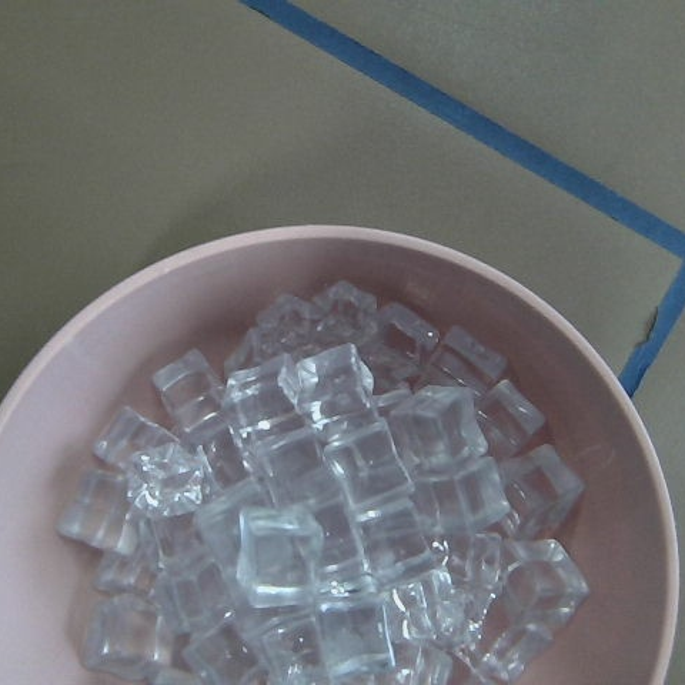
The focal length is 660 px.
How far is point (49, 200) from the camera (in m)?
0.271
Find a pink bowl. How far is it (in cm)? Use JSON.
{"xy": [22, 595], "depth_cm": 20.7}
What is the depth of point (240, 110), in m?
0.273
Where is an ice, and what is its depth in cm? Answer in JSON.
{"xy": [281, 541], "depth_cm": 22.0}
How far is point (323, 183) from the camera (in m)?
0.276
